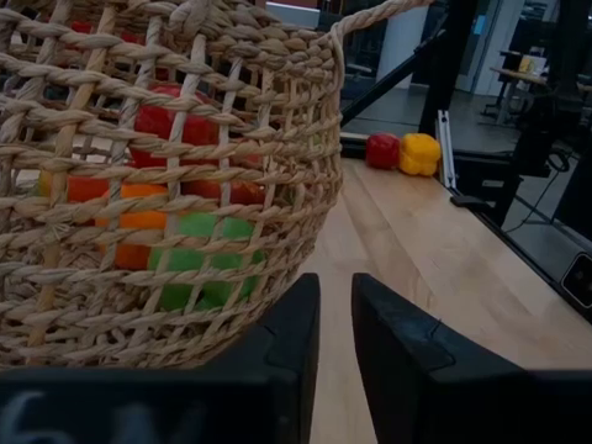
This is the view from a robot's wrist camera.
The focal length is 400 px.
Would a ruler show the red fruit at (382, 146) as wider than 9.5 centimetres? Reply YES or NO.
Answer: NO
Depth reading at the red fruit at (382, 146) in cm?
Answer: 67.5 centimetres
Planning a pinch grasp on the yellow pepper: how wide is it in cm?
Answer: 6.8 centimetres
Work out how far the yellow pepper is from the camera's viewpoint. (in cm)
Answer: 67.2 centimetres
